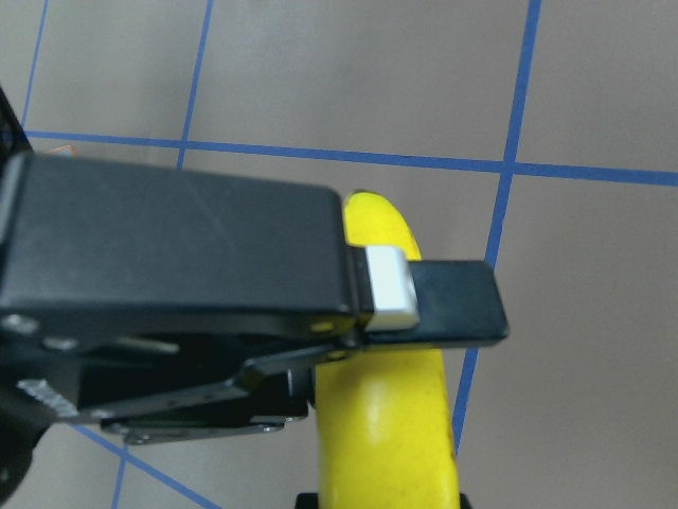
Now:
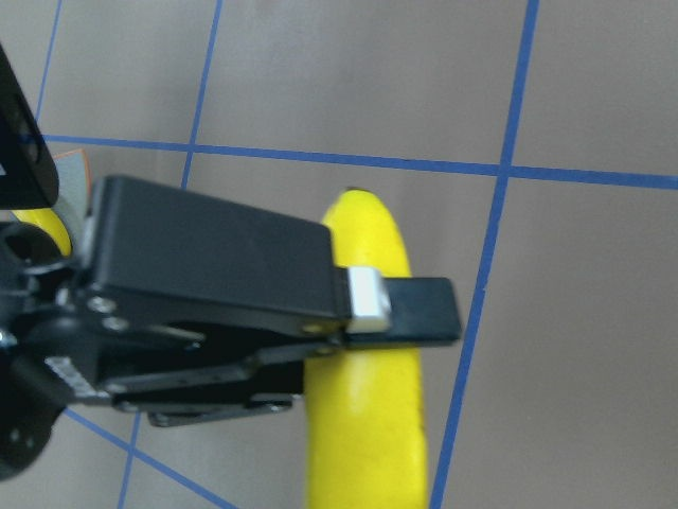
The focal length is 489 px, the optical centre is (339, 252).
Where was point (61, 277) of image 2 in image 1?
moved
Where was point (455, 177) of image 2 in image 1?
[457, 174]
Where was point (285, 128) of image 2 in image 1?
[280, 124]
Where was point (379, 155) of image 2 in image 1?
[378, 151]
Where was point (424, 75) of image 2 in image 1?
[424, 69]
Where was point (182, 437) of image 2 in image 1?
[176, 442]
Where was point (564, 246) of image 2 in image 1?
[570, 245]
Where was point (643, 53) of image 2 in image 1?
[652, 45]
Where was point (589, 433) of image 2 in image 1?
[597, 438]
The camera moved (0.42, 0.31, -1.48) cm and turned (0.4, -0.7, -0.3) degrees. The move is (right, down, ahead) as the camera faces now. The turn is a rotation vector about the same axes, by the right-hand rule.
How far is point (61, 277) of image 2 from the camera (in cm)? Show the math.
Match in image 1: it moved, so can't triangulate
Depth ≈ 11.8 cm
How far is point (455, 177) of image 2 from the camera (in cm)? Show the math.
Match in image 1: (457, 174)
Lens distortion: small
Corrected for the turn = (457, 174) rotated by (-0.4, 0.7, 0.3) degrees = (464, 178)
Parallax in x = 464 − 455 = 9 px, too small to triangulate
Depth ≈ 44.8 cm
